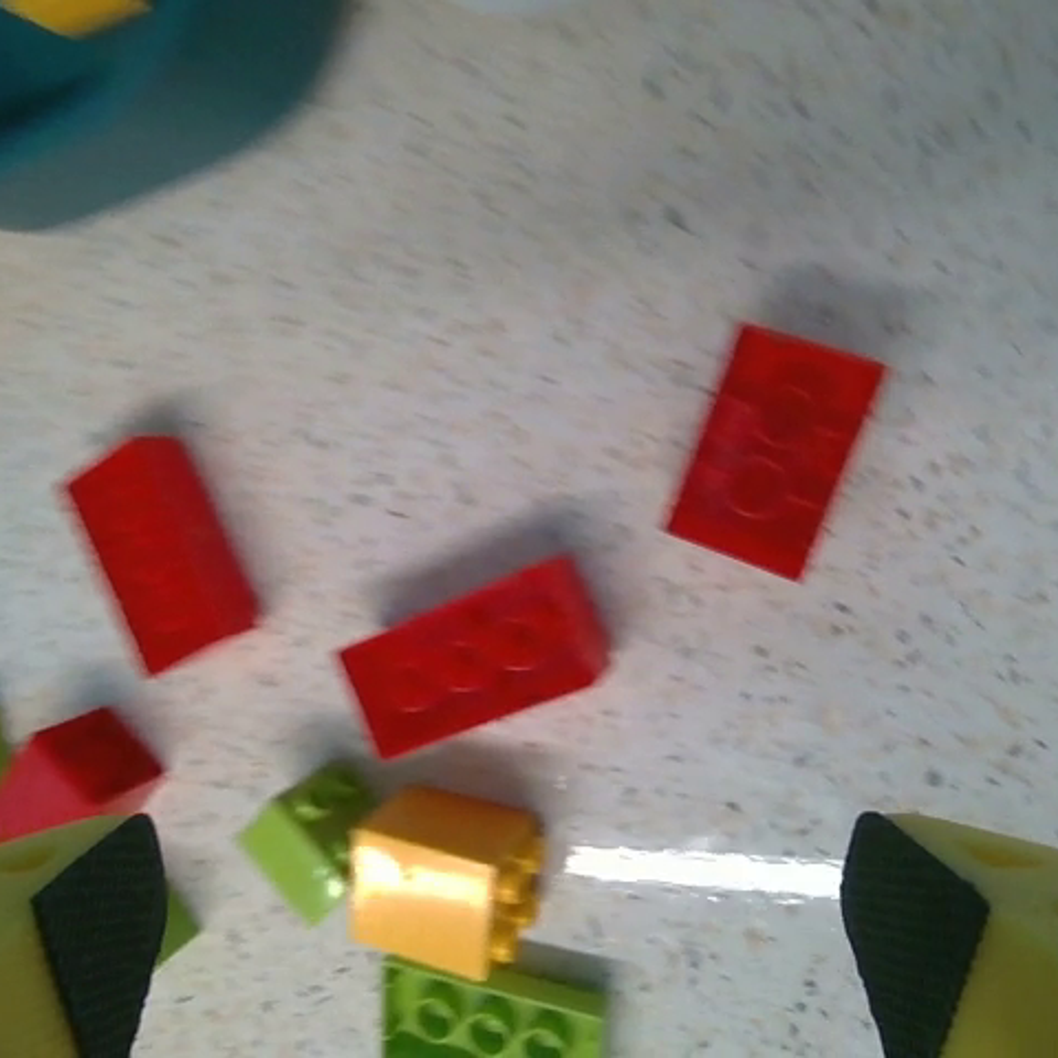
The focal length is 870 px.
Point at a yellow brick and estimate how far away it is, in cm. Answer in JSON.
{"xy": [446, 865], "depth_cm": 21.0}
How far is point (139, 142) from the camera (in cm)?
20.0
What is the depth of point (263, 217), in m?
0.245
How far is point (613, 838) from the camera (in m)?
0.227
